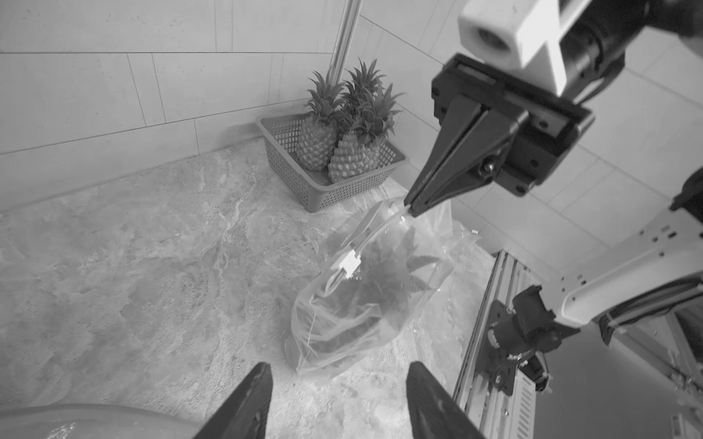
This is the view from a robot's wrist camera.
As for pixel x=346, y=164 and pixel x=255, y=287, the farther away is pixel x=346, y=164.
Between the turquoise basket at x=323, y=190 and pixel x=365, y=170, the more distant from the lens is pixel x=365, y=170.
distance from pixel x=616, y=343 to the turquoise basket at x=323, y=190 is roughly 0.861 meters
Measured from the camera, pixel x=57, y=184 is 0.421 meters away.
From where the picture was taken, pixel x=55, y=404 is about 0.269 meters away.
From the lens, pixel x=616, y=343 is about 0.651 meters away.
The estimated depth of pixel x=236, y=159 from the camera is 0.602 meters.
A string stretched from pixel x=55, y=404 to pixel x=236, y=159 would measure 0.480 meters.
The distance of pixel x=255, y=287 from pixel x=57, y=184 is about 0.378 meters.
